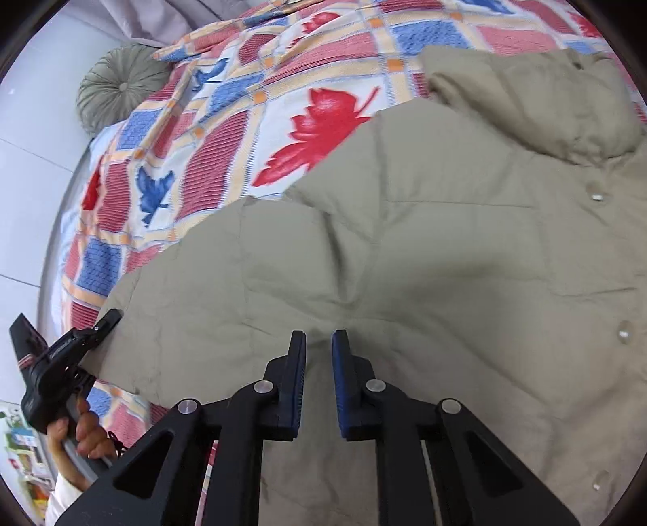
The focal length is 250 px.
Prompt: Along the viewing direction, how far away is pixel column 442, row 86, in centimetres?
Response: 13 centimetres

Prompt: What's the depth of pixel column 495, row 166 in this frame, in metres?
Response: 0.12 metres

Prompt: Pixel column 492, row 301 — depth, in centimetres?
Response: 10 centimetres

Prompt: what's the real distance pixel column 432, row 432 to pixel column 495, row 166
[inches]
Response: 6 inches

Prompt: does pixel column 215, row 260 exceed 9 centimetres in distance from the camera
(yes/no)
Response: yes

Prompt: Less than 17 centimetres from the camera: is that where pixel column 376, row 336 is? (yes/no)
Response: yes

